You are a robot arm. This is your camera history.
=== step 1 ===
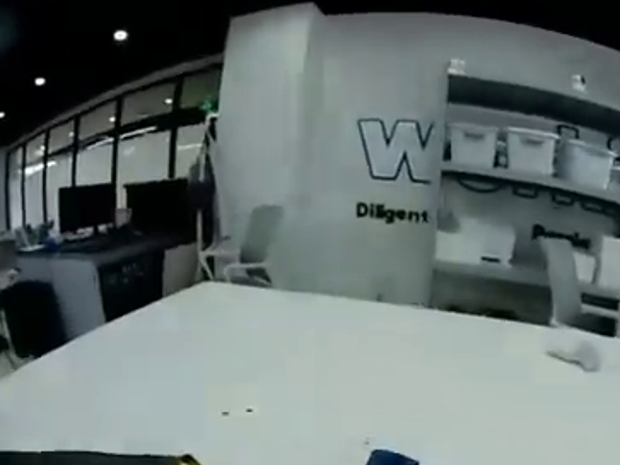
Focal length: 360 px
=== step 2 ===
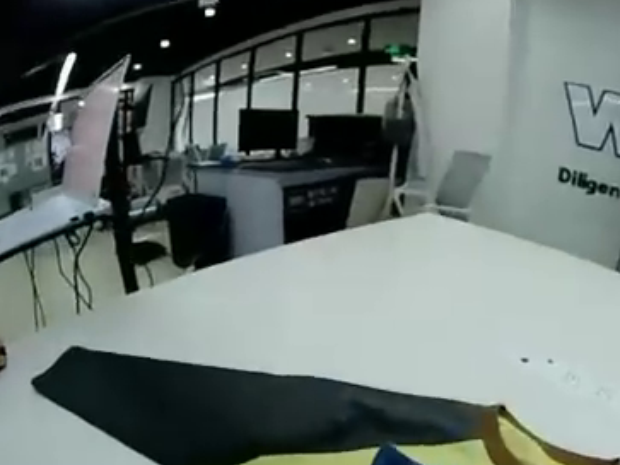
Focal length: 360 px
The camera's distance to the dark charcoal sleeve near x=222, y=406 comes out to 0.27 m.
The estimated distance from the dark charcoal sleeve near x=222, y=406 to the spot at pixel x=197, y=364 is 0.07 m.
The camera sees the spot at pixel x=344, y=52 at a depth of 3.75 m.
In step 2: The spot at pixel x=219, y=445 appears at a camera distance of 0.23 m.
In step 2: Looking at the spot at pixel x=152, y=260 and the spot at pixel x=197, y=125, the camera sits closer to the spot at pixel x=152, y=260.
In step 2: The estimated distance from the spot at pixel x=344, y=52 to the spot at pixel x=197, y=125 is 3.46 m.
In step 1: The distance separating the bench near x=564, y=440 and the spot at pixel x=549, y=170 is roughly 1.71 m.
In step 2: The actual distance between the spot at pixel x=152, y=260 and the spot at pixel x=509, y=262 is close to 2.87 m.
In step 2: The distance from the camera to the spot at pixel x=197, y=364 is 0.33 m.
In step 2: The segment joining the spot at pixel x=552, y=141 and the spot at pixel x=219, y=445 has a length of 2.60 m.
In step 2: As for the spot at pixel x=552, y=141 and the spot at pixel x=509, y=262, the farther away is the spot at pixel x=552, y=141.
